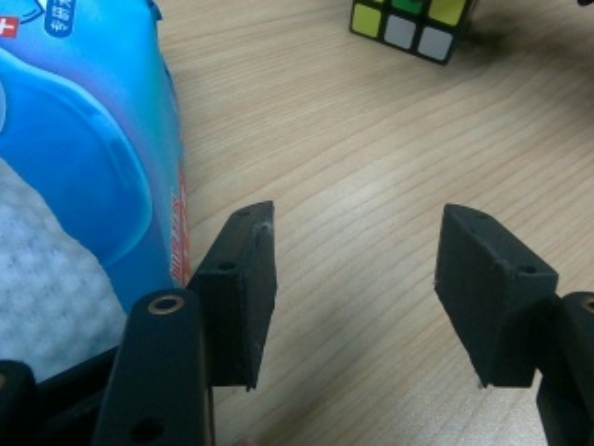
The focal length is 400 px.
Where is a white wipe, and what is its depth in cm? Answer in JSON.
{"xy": [25, 307], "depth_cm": 7.0}
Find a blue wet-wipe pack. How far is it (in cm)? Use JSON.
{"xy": [49, 78], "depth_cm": 9.2}
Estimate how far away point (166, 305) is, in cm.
7.1
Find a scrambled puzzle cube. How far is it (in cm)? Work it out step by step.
Position in the image: (418, 25)
Opposite edges: (353, 32), (463, 32)
Apparent size = 463 − 353 = 110 px
True size ≈ 5.7 cm
Distance = focal length × true size ÷ apparent size = 400 × 5.7 ÷ 110 = 20.7 cm
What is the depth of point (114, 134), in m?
0.093
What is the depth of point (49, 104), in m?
0.090
